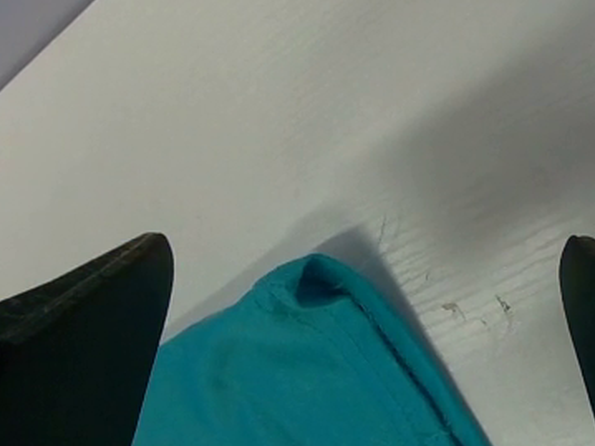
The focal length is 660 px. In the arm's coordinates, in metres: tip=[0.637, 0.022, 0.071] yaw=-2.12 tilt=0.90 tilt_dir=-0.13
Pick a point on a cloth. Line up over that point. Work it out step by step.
Cloth: at (305, 428)
Going straight down, the gripper lands at: (442, 206)
Gap right in the image ≈ -0.049 m
Gap up in the image ≈ -0.081 m
Image right, in the arm's axes = (cos(yaw), sin(yaw)) = (cos(-2.12), sin(-2.12)) = (-0.522, -0.853)
Image up, in the arm's axes = (-sin(yaw), cos(yaw)) = (0.853, -0.522)
Move = gap right · image right + gap up · image up = -0.049 · (-0.522, -0.853) + (-0.081) · (0.853, -0.522) = (-0.044, 0.084) m
New position = tip + move = (0.637, 0.022) + (-0.044, 0.084) = (0.593, 0.106) m
Distance to move = √((-0.044)² + 0.084²) = 0.095 m
Lined up before the move (within 0.02 m)? 0.095 ≥ 0.02, so no
